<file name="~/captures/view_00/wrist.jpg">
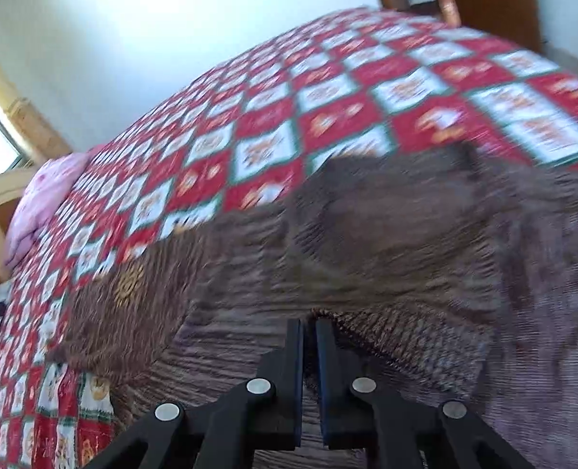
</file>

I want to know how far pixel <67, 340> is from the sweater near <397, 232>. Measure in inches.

I get 16.0 inches.

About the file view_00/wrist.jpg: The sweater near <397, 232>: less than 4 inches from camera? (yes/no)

No.

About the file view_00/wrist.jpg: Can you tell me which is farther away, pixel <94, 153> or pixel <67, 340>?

My answer is pixel <94, 153>.

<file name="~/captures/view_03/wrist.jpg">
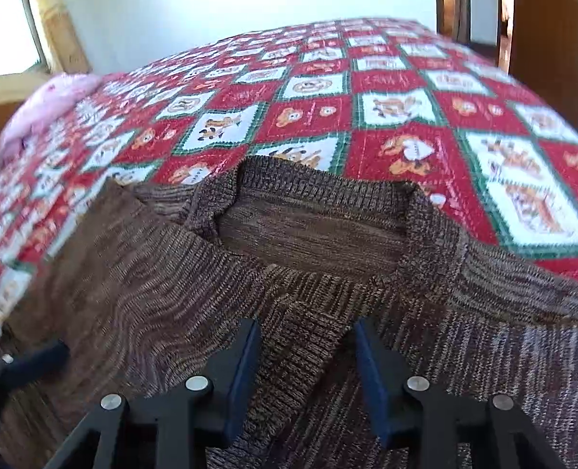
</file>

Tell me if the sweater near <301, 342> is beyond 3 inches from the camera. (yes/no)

Yes.

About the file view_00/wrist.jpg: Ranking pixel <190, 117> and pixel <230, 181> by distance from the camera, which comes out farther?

Pixel <190, 117>, I'd say.

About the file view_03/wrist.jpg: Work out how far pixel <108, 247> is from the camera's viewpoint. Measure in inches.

Close to 7.4 inches.

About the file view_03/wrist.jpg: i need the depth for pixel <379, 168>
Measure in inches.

It's about 7.8 inches away.

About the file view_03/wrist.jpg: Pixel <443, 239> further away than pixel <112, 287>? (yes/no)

No.

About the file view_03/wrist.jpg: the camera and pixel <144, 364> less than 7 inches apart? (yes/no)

Yes.

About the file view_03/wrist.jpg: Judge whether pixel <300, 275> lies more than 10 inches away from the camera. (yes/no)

No.

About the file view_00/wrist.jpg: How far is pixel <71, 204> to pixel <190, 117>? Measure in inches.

About 25.1 inches, straight-line.

